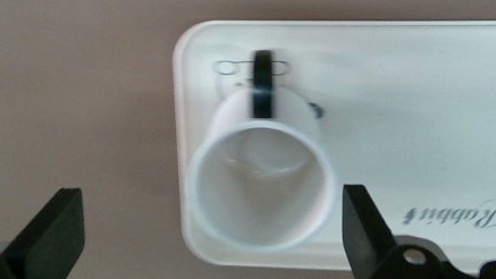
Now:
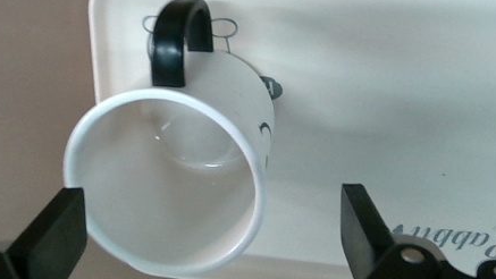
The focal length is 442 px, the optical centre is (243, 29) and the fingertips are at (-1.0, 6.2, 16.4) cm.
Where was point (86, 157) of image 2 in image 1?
[205, 172]
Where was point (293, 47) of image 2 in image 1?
[331, 80]
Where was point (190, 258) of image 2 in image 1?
[278, 240]
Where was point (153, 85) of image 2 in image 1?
[253, 117]
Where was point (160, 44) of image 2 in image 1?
[258, 88]
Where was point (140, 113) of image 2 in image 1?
[236, 139]
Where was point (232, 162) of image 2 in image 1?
[296, 171]
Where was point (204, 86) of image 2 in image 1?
[287, 116]
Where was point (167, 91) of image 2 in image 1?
[267, 121]
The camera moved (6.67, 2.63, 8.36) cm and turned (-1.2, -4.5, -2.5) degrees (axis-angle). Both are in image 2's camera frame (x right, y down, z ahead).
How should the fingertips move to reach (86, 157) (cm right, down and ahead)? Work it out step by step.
Match in image 1: (205, 172)
Lens distortion: small
With the camera's turn undone = (205, 172) rotated by (1.2, 4.5, 2.5) degrees = (234, 160)
Parallax in x = 234 - 86 = 148 px
Pixels from centre = 234 - 243 = -9 px
Depth = (focal length * move right - pixels from centre * move ahead) / parallax = (442 * 6.67 - (-9) * 8.36) / 148 = (2948.14 - (-75.24)) / 148 = 3023.38 / 148 = 20.4 cm
Right of the camera = (x - centre x) * depth / focal length = (86 - 243) * 20.4 / 442 = -7.2 cm
Down from the camera = (y - centre y) * depth / focal length = (157 - 29) * 20.4 / 442 = 5.9 cm
Offset = (right, down, depth) - fingertips = (-7.2, 5.9, 20.4) - (-1.0, 6.2, 16.4) = (-6.2, -0.3, 4.0) cm
Would the fingertips close on that exact spot? no
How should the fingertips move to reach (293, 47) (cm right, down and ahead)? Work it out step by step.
Match in image 1: (331, 80)
Lens distortion: small
With the camera's turn undone = (331, 80) rotated by (1.2, 4.5, 2.5) degrees = (365, 76)
Parallax in x = 365 - 293 = 72 px
Pixels from centre = 365 - 243 = 122 px
Depth = (focal length * move right - pixels from centre * move ahead) / parallax = (442 * 6.67 - 122 * 8.36) / 72 = (2948.14 - 1019.92) / 72 = 1928.22 / 72 = 26.8 cm
Right of the camera = (x - centre x) * depth / focal length = (293 - 243) * 26.8 / 442 = 3.0 cm
Down from the camera = (y - centre y) * depth / focal length = (47 - 29) * 26.8 / 442 = 1.1 cm
Offset = (right, down, depth) - fingertips = (3.0, 1.1, 26.8) - (-1.0, 6.2, 16.4) = (4.0, -5.1, 10.4) cm
Would the fingertips close on that exact spot? no
